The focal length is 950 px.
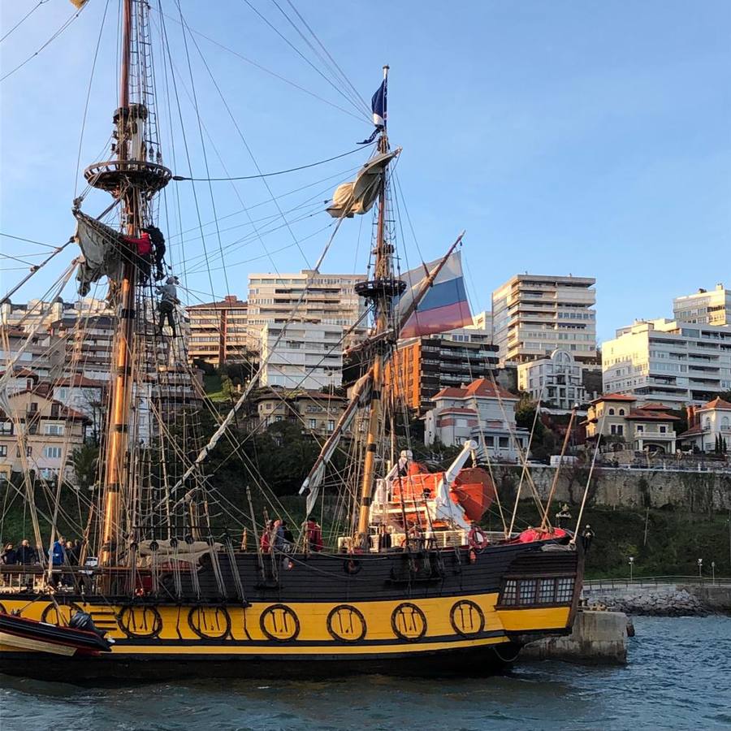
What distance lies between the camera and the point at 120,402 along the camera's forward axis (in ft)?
111

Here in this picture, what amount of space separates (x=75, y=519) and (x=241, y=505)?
429 inches

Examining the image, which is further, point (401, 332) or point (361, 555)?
point (401, 332)

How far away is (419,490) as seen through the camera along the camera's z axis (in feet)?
120

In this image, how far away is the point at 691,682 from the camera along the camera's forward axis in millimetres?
32969

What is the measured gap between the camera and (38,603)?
1203 inches

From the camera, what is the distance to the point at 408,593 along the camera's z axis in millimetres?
32250

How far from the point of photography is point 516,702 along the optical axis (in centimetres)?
2800

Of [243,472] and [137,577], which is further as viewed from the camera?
[243,472]

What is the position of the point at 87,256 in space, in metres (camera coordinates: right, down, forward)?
(-10.03, -3.94, 34.31)

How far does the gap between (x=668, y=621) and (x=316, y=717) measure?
1346 inches

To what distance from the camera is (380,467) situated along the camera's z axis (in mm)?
44406

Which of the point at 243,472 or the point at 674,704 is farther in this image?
the point at 243,472

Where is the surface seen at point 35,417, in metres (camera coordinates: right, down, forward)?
(-11.87, 1.88, 34.22)

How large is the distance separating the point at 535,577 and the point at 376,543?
20.7ft

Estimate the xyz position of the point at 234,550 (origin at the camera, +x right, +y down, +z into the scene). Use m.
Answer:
(-4.42, 6.23, 32.09)

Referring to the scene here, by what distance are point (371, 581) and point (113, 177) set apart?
18092 mm

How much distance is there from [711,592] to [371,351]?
3218 centimetres

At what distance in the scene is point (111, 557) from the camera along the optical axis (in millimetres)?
32344

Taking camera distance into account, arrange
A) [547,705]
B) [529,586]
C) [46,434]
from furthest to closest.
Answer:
[46,434]
[529,586]
[547,705]

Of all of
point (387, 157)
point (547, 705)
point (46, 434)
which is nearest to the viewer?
point (547, 705)

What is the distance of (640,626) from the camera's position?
50.7 m

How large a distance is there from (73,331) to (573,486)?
51983 mm
